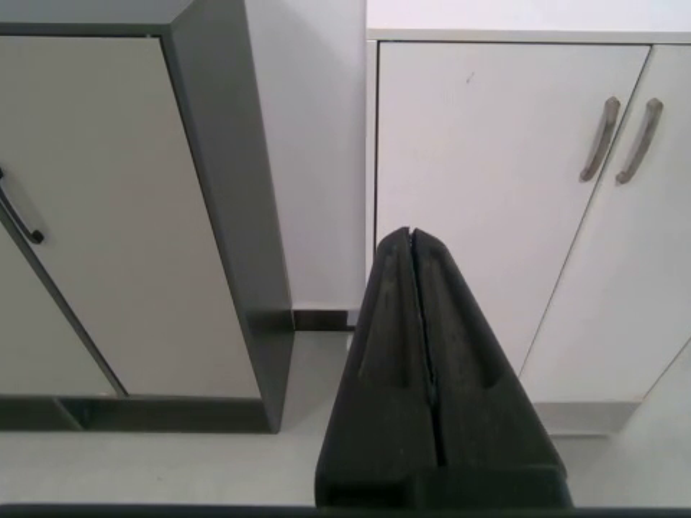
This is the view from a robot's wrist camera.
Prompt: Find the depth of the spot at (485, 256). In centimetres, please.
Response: Roughly 59.1 centimetres

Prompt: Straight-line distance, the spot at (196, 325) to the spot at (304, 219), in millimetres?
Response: Roughly 312 millimetres

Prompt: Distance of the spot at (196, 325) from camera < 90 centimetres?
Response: Yes

